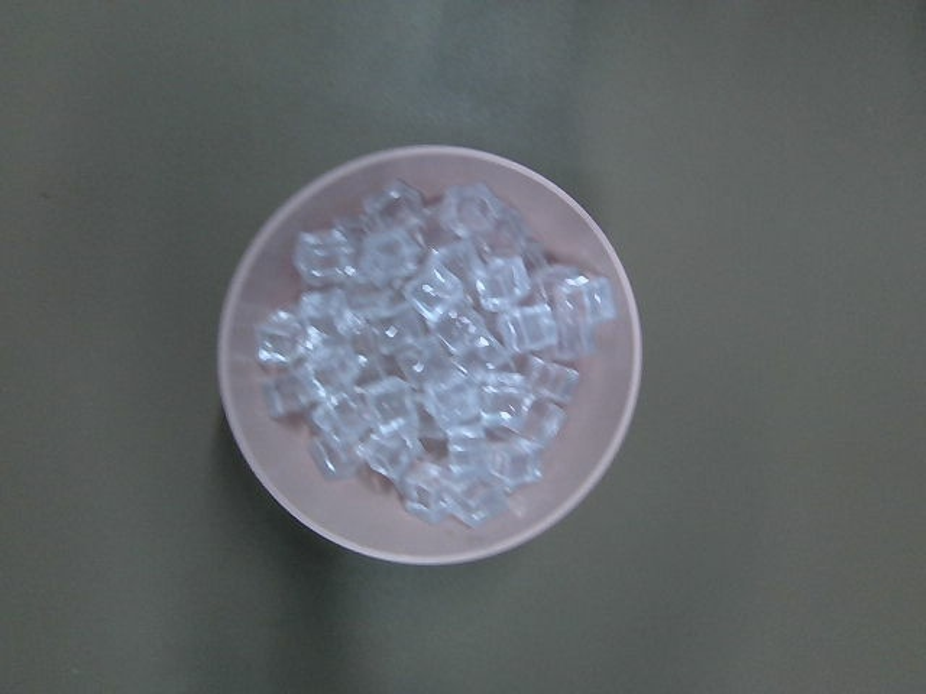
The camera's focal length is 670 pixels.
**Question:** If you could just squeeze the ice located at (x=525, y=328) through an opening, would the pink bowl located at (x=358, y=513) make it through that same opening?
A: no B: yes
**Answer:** A

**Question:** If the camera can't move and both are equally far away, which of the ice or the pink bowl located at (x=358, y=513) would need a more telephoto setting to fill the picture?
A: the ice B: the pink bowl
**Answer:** A

